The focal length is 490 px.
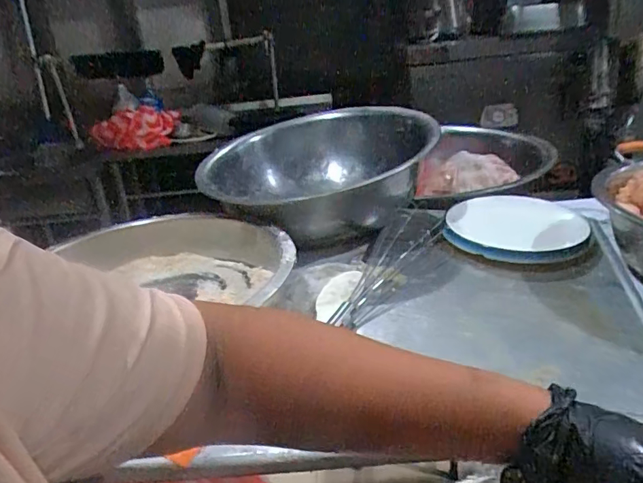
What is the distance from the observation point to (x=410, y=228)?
73.7 cm

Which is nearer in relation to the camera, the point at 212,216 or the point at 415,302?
the point at 415,302

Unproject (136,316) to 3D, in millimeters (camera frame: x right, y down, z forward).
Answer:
(-94, 38, 246)

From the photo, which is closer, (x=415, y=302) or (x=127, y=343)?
(x=127, y=343)

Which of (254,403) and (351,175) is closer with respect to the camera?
(254,403)

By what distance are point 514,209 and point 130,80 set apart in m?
2.098

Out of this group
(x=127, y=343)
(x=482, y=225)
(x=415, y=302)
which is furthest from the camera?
(x=482, y=225)

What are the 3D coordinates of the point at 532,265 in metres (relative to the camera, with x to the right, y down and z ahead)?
(0.280, 0.032, 0.645)

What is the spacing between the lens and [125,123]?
2.257m

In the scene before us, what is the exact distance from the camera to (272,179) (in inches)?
38.12

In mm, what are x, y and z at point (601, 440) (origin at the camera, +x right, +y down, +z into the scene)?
(135, 95, 234)

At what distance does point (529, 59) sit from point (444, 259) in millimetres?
1532

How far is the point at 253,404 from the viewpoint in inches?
11.45

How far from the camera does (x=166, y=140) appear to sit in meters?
2.171

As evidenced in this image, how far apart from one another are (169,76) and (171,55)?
0.125 metres

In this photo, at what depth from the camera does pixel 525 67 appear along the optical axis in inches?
76.45

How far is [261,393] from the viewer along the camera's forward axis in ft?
0.950

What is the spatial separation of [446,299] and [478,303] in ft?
0.124

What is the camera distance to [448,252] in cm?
69.1

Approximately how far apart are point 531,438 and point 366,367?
92mm

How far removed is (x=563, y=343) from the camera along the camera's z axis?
0.523 meters

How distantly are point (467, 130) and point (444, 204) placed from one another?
0.654 metres

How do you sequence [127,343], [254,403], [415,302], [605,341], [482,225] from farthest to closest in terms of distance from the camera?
[482,225] → [415,302] → [605,341] → [254,403] → [127,343]
